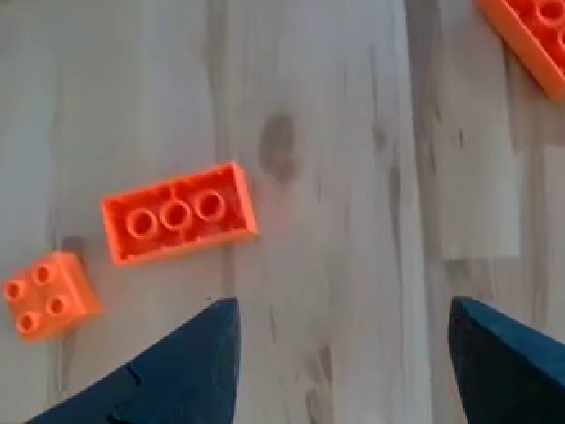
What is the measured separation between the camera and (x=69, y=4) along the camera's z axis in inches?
11.21

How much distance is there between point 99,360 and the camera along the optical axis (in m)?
0.258

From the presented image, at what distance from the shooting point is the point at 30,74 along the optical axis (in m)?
0.282

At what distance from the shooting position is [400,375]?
239 mm

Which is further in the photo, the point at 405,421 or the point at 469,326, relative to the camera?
the point at 405,421

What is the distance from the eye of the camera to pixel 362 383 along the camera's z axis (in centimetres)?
24.0

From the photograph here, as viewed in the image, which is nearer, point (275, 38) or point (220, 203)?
point (220, 203)

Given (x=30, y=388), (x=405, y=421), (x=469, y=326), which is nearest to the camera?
(x=469, y=326)

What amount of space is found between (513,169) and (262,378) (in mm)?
152

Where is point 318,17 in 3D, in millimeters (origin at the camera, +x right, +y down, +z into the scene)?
(18, -97, 266)

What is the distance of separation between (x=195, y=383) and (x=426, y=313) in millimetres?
187

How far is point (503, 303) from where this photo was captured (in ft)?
0.776

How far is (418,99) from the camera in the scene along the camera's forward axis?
25.4 centimetres

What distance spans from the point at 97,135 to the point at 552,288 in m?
0.232

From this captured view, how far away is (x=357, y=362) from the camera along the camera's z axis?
242mm

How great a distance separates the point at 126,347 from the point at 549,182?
21.4 cm

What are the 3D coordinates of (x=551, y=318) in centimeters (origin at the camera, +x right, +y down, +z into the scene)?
(12.1, 4.8, 23.3)

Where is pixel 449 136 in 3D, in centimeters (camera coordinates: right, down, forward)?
(7.9, -3.6, 25.0)

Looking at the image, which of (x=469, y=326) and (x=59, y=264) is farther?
(x=59, y=264)

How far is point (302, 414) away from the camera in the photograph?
0.794 feet

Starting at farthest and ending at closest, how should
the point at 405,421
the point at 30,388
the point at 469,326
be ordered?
the point at 30,388 > the point at 405,421 > the point at 469,326

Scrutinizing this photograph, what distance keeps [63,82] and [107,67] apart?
0.081 ft

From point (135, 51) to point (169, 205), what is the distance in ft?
0.297
